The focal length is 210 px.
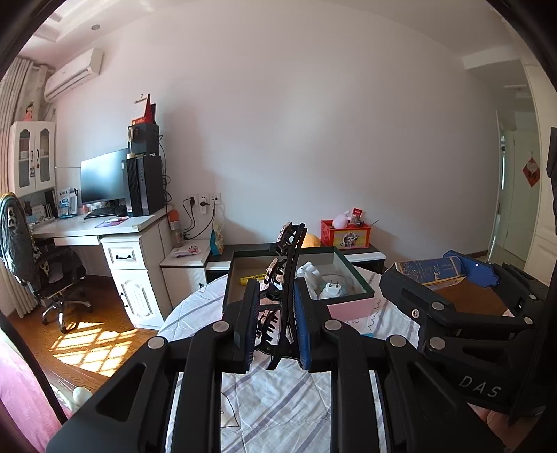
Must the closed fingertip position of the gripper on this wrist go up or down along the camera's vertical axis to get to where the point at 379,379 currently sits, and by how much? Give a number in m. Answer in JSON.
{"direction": "down", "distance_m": 0.020}

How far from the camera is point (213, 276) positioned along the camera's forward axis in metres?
1.259

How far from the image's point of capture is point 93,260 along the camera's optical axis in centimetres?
155.4

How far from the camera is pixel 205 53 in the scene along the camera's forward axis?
45.53 inches

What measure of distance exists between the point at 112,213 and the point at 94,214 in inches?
9.59

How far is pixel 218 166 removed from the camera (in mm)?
1422

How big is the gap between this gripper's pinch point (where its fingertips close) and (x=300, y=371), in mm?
222

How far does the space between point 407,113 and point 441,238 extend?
1317 millimetres

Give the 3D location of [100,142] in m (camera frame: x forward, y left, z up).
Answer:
(1.250, 1.456, 0.731)

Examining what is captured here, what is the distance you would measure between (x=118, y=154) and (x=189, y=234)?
0.822 m

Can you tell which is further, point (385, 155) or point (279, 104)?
point (385, 155)

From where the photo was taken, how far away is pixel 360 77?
1.298 meters

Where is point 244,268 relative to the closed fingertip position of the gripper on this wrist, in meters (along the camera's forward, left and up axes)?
(0.433, 0.079, -0.070)

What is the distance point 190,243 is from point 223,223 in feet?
0.933

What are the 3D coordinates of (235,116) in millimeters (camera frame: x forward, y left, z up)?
(1335, 266, 792)

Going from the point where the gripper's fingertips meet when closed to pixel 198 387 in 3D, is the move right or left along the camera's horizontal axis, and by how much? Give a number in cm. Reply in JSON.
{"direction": "left", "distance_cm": 2.1}

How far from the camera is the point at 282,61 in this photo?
1.237 m

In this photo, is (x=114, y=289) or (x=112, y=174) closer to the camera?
(x=112, y=174)

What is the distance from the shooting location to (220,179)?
4.763 ft

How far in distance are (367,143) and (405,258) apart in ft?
3.715

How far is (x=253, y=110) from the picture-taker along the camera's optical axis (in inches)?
52.58

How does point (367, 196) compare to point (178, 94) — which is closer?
point (178, 94)

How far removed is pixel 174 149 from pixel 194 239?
0.681 metres

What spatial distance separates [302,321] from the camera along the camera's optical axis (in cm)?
8.1

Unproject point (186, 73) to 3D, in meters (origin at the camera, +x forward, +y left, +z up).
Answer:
(1.194, 0.659, 1.172)
